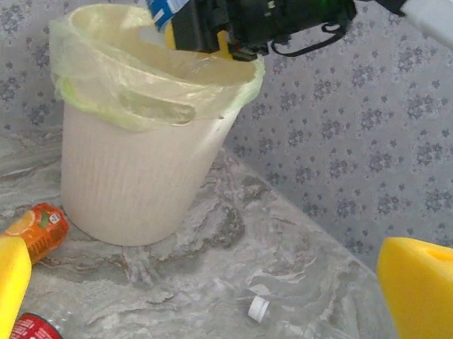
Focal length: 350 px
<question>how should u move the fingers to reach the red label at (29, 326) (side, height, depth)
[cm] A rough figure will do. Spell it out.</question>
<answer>Seventeen centimetres to the left, twenty-six centimetres down, sixteen centimetres forward.</answer>
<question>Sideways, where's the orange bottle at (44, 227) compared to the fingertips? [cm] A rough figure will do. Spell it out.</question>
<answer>Twenty-one centimetres to the left.</answer>
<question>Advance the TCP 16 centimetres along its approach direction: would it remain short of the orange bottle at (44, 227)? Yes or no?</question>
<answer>Yes.</answer>
